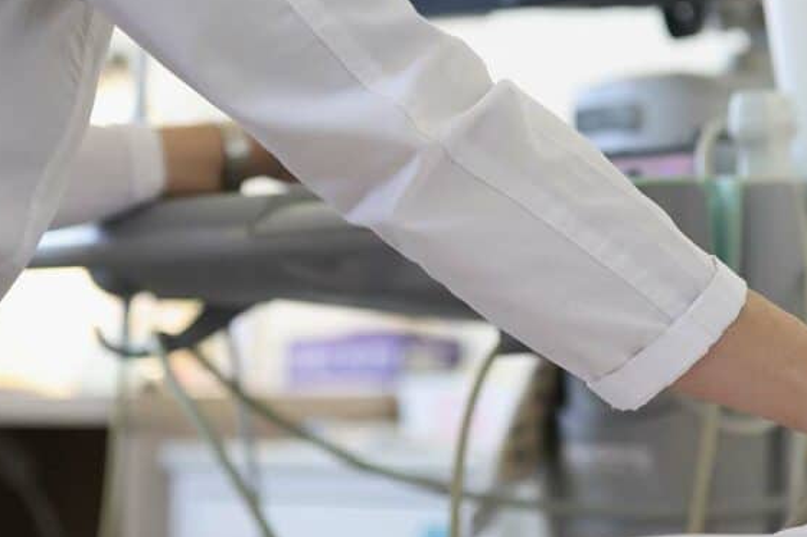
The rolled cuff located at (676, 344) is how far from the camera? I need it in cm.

Approximately 154.3 centimetres.

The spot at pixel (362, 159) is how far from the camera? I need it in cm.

Approximately 153.9 centimetres.

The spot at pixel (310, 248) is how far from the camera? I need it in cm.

Approximately 202.3 centimetres.

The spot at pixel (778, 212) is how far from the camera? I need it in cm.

Approximately 207.1 centimetres.

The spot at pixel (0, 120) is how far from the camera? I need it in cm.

Approximately 162.5 centimetres.

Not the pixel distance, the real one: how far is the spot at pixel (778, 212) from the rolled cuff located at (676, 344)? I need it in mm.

It comes to 549 millimetres.

